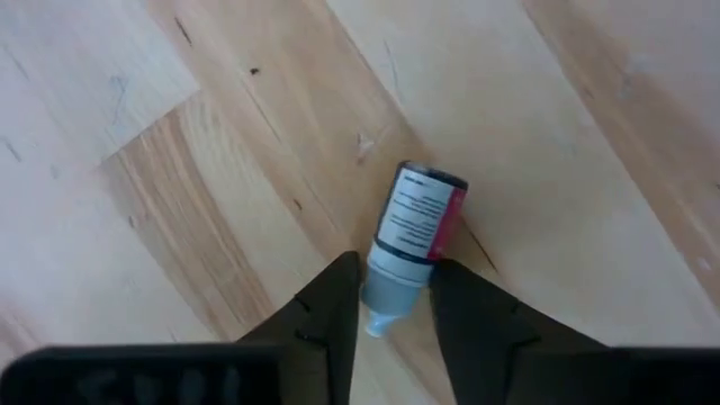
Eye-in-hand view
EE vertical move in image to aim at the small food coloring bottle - up
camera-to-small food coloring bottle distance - 89 millimetres
